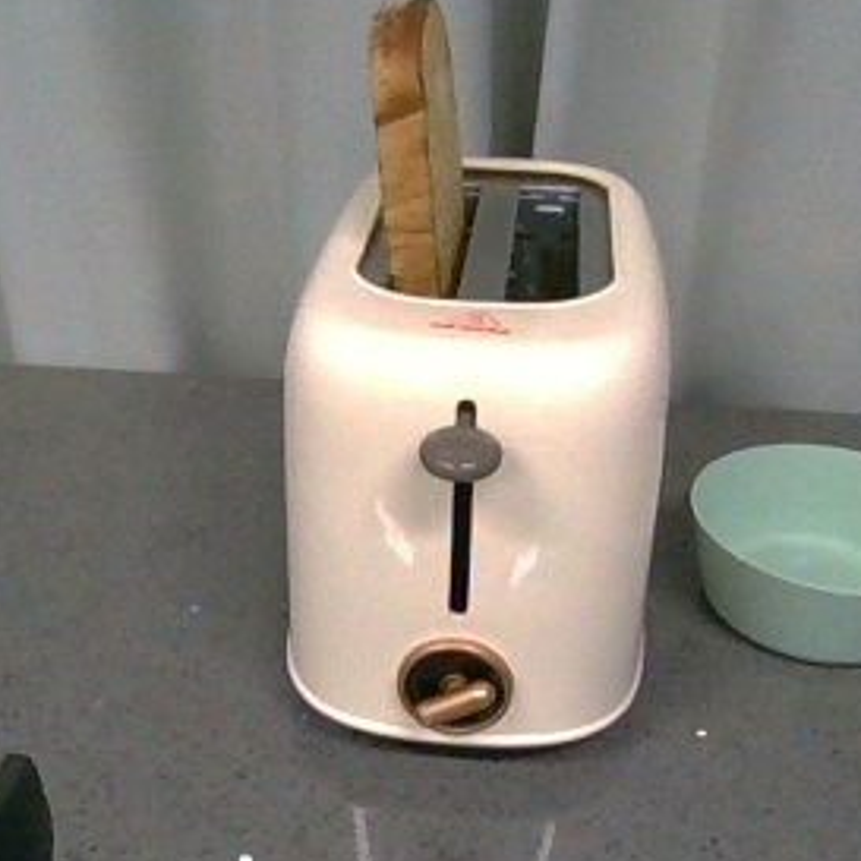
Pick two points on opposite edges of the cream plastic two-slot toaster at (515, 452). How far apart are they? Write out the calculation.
True span ≈ 12.1 cm
Endpoints: (285, 452), (660, 452)
Apparent span = 660 - 285 = 375 px
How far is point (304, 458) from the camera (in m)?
0.407
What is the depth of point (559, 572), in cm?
40.3
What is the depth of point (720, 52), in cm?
62.9
